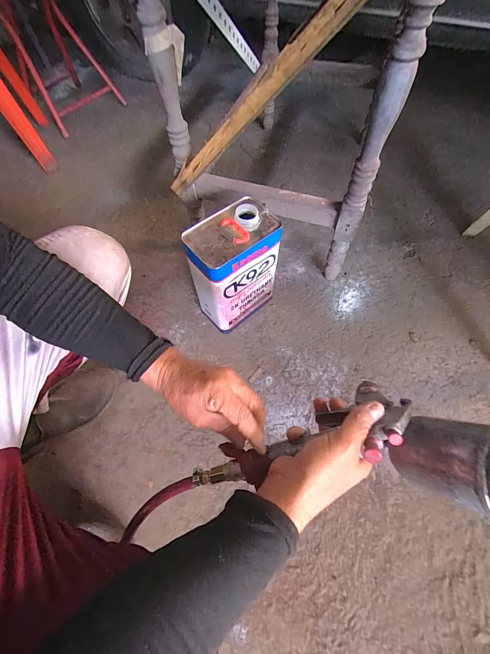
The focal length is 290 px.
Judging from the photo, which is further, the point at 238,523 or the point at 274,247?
the point at 274,247

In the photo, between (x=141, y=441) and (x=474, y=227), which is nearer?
(x=141, y=441)

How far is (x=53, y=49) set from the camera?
1055 mm

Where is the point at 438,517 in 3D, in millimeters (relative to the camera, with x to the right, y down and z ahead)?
(350, 344, 524)

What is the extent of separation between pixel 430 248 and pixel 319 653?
2.936 feet

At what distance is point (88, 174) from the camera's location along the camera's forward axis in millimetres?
1056

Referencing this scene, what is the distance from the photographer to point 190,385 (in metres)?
0.31

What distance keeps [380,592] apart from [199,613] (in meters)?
0.45

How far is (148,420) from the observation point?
1.974 ft

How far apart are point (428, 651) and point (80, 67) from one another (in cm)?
177.7

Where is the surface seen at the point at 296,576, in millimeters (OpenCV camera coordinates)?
(87, 419, 489)

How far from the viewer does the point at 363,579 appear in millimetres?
486

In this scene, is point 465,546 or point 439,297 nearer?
point 465,546

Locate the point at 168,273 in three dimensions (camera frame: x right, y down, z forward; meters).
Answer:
(-0.201, -0.140, 0.758)

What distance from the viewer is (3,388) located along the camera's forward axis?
0.34m

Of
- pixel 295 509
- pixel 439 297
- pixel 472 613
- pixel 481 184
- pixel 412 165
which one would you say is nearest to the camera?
pixel 295 509

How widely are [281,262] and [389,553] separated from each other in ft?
2.08

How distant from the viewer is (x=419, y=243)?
80.8cm

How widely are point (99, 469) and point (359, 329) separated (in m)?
0.63

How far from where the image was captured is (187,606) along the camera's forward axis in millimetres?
202

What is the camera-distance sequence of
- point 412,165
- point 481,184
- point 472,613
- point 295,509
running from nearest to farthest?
1. point 295,509
2. point 472,613
3. point 481,184
4. point 412,165

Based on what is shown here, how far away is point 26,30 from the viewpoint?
3.501 feet
